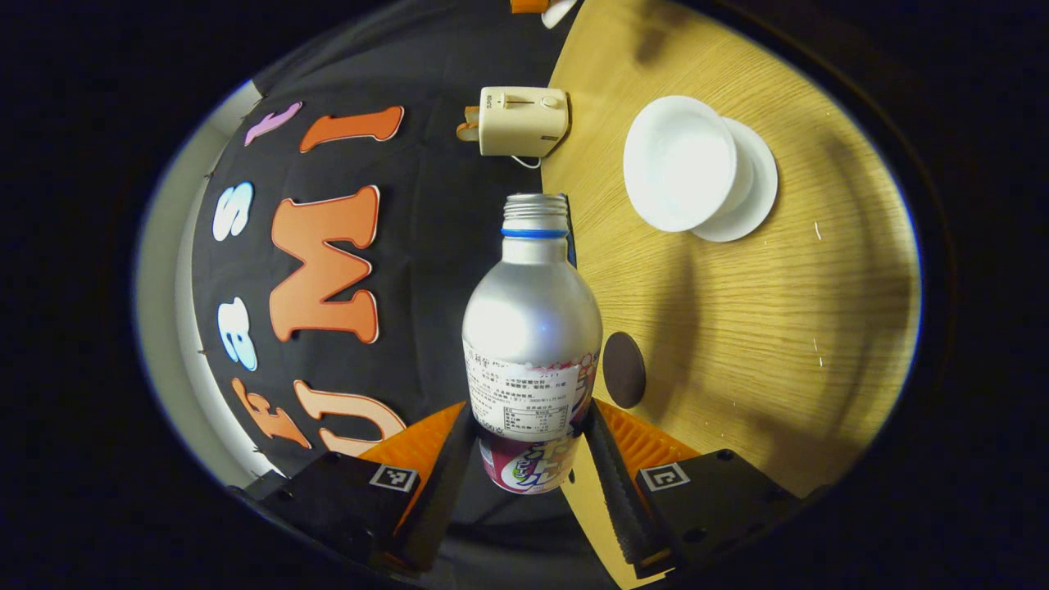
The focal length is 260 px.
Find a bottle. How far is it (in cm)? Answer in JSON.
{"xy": [533, 316], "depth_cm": 9.1}
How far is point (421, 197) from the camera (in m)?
0.478
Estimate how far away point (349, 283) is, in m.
0.433
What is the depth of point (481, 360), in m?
0.096
